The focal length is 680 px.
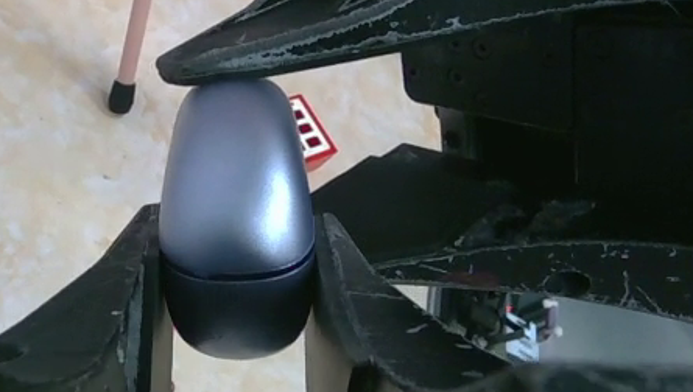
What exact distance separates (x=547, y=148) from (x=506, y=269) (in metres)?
0.043

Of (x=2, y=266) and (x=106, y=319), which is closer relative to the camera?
(x=106, y=319)

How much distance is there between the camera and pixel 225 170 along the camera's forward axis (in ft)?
0.372

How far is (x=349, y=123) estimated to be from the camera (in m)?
0.689

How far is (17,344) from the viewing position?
0.072 m

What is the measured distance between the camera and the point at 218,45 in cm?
13.1

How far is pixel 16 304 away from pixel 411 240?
33.2 centimetres

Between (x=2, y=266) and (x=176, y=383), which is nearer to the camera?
(x=2, y=266)

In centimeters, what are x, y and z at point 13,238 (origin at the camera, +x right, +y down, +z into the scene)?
(-21.8, 2.9, 41.6)

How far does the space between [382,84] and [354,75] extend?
1.58 inches

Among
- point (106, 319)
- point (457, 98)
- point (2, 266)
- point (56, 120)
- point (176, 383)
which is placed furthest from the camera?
point (56, 120)

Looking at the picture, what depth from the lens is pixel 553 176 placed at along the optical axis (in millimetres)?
182

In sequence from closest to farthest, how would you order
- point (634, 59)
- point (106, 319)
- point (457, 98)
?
point (106, 319) → point (634, 59) → point (457, 98)

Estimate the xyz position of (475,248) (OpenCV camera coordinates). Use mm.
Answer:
(27, 11, 155)

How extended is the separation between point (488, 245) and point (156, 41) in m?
0.491

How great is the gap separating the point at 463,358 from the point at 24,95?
1.557 ft

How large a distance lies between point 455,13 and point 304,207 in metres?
0.047

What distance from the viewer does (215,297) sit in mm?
110

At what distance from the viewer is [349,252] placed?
0.117 metres

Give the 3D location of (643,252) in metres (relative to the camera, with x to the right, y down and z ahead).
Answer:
(0.060, 0.011, 0.150)

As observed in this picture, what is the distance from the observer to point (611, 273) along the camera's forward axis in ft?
0.507

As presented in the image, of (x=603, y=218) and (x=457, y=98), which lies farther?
(x=457, y=98)

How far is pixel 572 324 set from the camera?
74.5cm
